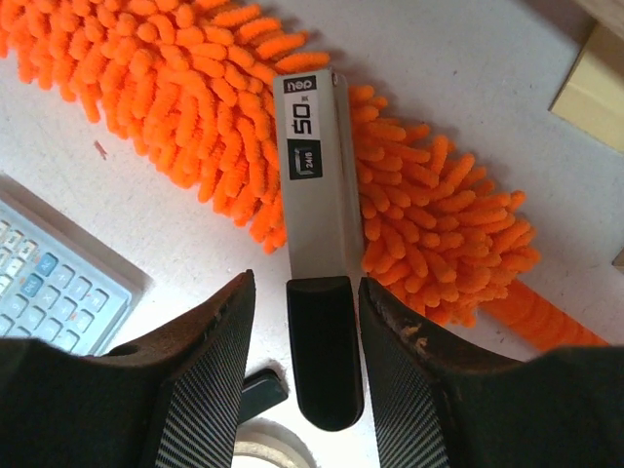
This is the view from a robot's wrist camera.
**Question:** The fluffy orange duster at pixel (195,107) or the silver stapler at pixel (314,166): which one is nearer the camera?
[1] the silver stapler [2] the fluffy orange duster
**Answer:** [1]

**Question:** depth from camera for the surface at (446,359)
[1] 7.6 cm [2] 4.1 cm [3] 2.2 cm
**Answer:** [1]

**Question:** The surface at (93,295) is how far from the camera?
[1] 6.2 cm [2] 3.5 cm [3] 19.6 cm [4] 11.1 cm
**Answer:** [3]

